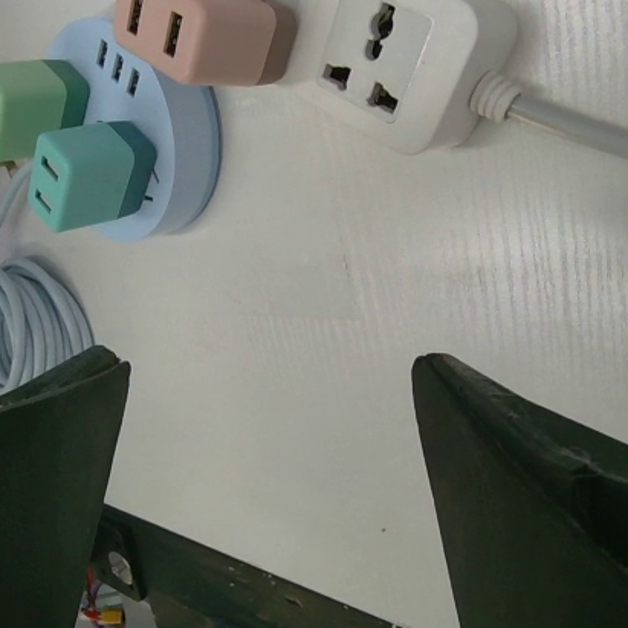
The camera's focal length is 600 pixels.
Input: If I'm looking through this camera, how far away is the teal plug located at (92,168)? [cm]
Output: 24.3 cm
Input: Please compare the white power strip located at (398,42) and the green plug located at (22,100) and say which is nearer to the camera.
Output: the white power strip
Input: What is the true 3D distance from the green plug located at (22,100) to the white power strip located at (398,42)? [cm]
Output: 16.8 cm
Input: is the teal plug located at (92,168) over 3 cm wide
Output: yep
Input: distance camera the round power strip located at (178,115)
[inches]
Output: 10.1 in
